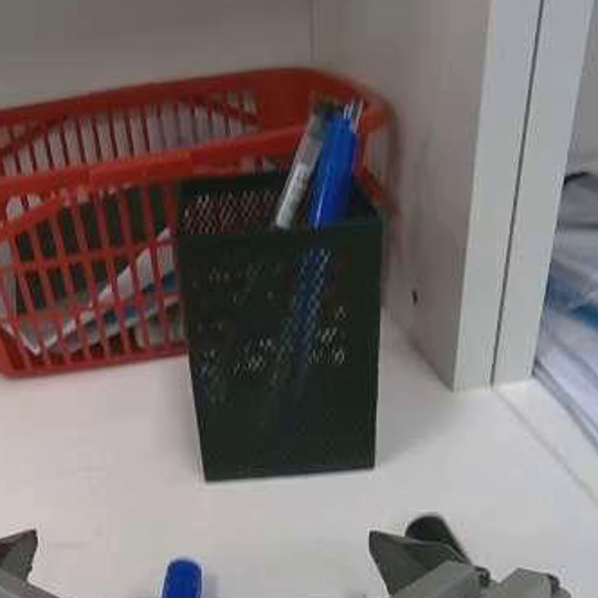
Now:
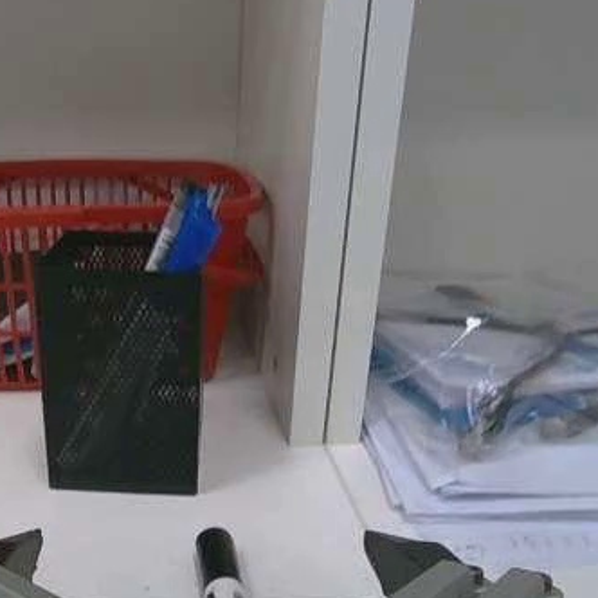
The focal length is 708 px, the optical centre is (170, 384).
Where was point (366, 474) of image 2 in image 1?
[555, 417]
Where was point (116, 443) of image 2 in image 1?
[278, 425]
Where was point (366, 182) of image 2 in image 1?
[550, 73]
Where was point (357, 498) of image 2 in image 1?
[561, 450]
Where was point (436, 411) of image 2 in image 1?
out of view
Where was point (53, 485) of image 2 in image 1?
[209, 480]
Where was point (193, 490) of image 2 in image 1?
[369, 465]
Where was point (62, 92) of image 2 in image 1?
[107, 9]
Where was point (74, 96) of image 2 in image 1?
[122, 12]
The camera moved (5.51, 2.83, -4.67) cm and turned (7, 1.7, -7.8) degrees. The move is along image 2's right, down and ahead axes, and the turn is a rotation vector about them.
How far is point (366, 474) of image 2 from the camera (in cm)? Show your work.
Match in image 1: (555, 417)
Lens distortion: small
Without the rotation = (555, 417) rotated by (-7, -1.7, 7.8) degrees = (521, 554)
Shift in x = 521 − 366 = 155 px
Pixels from centre = 521 − 170 = 351 px
Depth = (focal length × move right − pixels from centre × move ahead) ÷ shift = (708 × 5.51 − 351 × (-4.67)) ÷ 155 = (3901.08 − (-1639.17)) ÷ 155 = 5540.25 ÷ 155 = 35.7 cm
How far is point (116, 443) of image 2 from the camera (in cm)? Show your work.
Match in image 1: (278, 425)
Lens distortion: small
Without the rotation = (278, 425) rotated by (-7, -1.7, 7.8) degrees = (246, 525)
Shift in x = 246 − 116 = 130 px
Pixels from centre = 246 − 170 = 76 px
Depth = (focal length × move right − pixels from centre × move ahead) ÷ shift = (708 × 5.51 − 76 × (-4.67)) ÷ 130 = (3901.08 − (-354.92)) ÷ 130 = 4256 ÷ 130 = 32.7 cm
